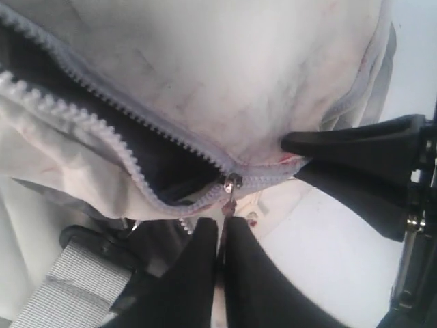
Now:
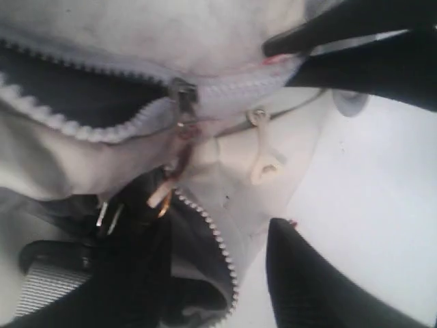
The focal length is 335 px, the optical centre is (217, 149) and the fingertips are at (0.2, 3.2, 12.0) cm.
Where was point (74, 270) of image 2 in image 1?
[94, 253]
